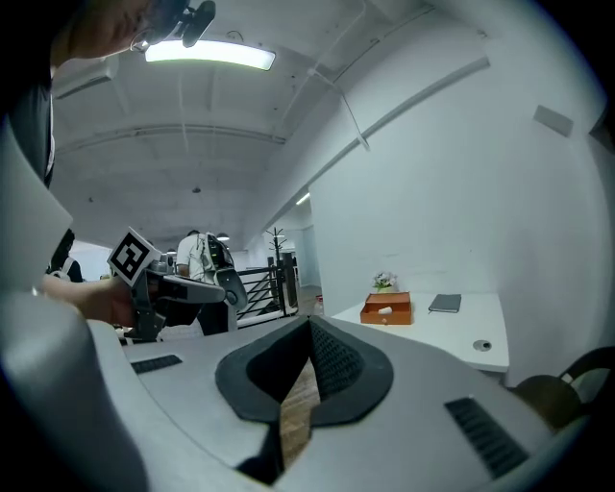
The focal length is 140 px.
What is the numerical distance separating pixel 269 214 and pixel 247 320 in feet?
8.071

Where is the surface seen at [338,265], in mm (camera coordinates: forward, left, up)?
(1632, -332, -260)

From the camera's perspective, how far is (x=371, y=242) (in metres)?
1.244

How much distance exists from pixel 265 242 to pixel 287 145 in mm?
3192

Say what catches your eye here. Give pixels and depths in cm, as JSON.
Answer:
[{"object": "orange box", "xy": [386, 307], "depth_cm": 68.3}]

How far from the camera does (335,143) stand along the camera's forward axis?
1454mm

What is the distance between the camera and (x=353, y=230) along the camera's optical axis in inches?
55.90

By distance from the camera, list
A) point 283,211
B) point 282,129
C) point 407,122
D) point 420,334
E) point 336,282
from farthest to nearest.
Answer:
point 283,211 > point 282,129 > point 336,282 > point 407,122 > point 420,334

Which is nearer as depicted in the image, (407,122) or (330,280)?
(407,122)

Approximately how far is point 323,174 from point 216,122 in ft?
6.907

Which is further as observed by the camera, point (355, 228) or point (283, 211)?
point (283, 211)

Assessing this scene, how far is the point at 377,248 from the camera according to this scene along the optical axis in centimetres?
119.3

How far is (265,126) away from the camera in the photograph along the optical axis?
2170 millimetres

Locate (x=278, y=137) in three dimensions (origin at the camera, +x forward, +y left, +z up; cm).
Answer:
(246.6, 63.0, 209.2)

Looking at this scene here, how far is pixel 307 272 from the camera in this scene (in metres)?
5.618

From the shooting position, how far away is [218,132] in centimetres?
192.9

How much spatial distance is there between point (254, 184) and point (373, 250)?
4395 millimetres

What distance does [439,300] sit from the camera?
64.7 cm
